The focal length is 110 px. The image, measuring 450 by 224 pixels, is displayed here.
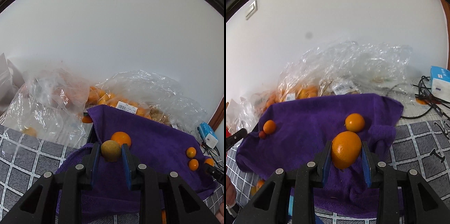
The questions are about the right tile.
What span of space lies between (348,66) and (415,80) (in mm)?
231

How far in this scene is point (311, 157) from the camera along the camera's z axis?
16.7 cm

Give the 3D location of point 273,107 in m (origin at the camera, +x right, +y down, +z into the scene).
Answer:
(-0.216, -0.018, 0.305)

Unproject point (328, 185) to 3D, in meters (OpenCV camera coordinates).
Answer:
(-0.015, 0.102, 0.122)

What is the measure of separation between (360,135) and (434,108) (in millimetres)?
191

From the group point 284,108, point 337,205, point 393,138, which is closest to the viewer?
point 337,205

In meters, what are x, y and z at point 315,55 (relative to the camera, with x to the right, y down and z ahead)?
(-0.076, -0.187, 0.308)

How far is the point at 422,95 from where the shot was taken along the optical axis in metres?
0.207

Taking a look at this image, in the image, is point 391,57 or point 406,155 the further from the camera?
point 391,57

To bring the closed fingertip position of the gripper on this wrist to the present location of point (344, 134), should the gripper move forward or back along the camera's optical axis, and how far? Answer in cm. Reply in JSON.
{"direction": "back", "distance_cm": 2.0}

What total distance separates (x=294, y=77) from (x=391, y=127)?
0.337 meters

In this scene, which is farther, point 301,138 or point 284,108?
point 284,108

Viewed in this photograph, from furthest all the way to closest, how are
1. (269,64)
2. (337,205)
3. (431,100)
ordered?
(269,64) → (431,100) → (337,205)

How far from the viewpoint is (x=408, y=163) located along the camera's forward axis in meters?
0.115

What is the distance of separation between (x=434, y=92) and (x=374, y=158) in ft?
0.877

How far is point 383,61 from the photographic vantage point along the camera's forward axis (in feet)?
0.786

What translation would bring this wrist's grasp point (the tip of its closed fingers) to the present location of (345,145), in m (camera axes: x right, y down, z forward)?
(-0.005, -0.011, -0.030)

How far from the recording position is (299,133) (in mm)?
220

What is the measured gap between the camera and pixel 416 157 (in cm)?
11.5

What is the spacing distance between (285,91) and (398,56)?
1.206 feet

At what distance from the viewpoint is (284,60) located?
0.351 m

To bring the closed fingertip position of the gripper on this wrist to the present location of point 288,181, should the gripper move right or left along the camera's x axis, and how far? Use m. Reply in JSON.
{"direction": "left", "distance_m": 0.049}

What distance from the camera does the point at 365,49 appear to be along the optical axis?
0.789 feet

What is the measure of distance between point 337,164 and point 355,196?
0.052 metres

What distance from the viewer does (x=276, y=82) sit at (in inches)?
16.40

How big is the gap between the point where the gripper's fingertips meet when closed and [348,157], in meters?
0.036

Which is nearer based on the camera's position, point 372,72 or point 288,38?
point 372,72
